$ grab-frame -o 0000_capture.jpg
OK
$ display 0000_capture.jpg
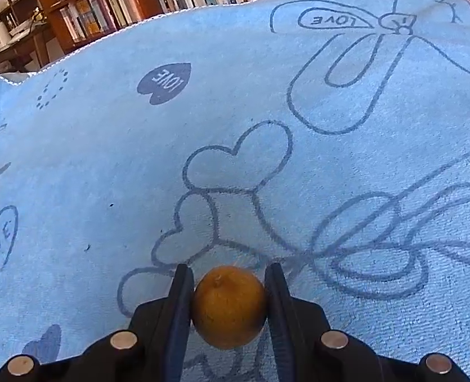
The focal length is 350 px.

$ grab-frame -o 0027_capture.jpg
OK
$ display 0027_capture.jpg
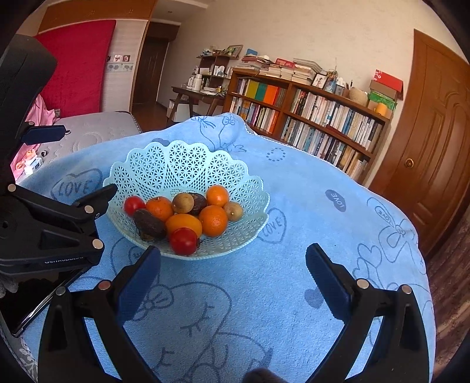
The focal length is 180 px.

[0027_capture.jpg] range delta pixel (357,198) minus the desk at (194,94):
-155.7 centimetres.
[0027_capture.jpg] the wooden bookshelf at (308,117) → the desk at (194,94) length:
146.2 centimetres.
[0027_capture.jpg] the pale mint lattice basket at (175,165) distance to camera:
29.4 centimetres.
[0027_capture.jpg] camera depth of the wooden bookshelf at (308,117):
124.1 centimetres.
